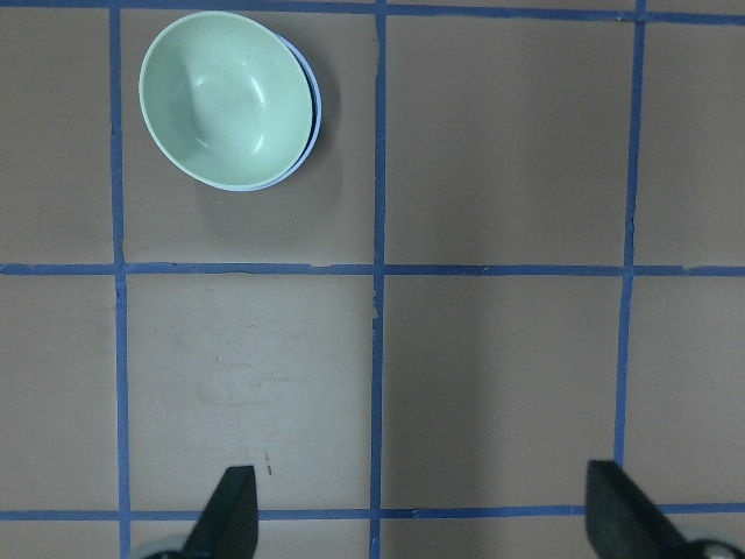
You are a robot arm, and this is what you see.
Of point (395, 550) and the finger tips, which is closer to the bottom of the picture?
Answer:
Point (395, 550)
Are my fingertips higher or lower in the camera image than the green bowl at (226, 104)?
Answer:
Lower
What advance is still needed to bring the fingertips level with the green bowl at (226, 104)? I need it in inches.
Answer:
~13.7 inches
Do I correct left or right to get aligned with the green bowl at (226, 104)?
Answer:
Left
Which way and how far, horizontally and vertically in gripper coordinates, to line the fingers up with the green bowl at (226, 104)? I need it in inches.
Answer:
5.9 inches left and 7.1 inches up
